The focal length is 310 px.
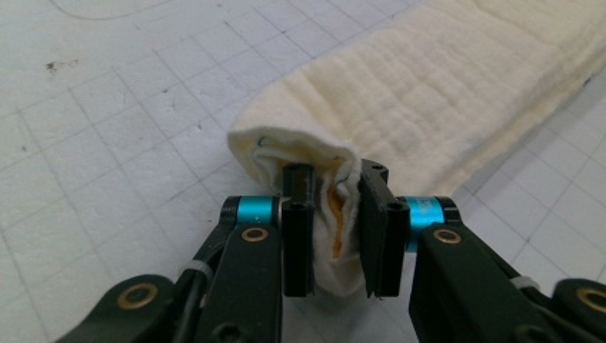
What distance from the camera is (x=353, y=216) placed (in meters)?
0.087

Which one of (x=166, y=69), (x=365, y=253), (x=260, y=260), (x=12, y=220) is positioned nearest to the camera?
(x=260, y=260)

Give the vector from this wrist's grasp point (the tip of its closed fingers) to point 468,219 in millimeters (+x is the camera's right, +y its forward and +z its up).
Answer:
(54, 5, -11)

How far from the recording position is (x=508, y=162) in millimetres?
134

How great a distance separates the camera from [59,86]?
13.3cm

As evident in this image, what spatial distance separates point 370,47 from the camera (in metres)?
0.113

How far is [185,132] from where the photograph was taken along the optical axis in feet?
0.417

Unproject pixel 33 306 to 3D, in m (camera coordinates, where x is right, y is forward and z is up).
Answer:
(-0.081, 0.092, -0.040)

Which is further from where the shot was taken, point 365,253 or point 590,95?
point 590,95

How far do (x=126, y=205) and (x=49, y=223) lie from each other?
25mm

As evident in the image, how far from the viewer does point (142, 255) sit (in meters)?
0.102

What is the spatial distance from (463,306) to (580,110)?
16.2cm

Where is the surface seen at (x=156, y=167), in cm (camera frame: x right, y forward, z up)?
(-5.6, 11.8, 0.1)

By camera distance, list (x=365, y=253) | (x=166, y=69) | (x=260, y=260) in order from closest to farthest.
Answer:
(x=260, y=260) < (x=365, y=253) < (x=166, y=69)

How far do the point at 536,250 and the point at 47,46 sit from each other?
22.6 cm

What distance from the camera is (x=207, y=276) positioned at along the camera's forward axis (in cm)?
6.5

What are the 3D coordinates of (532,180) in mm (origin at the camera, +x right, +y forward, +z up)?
(97, 130, -4)

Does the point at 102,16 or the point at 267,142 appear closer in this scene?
the point at 267,142

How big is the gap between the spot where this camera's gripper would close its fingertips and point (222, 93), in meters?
0.067

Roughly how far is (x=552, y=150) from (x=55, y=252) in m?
0.201

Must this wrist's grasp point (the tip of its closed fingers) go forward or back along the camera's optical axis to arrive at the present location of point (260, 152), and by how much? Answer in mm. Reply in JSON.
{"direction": "back", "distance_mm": 22}

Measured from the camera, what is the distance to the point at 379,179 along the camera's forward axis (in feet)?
0.273

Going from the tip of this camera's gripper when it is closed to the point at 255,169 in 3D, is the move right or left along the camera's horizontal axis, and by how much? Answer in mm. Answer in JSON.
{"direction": "left", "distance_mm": 25}

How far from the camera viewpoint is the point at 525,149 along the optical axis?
5.44 inches

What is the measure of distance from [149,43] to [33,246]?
0.101 m

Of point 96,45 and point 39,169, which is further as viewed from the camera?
point 96,45

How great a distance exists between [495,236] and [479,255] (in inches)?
2.65
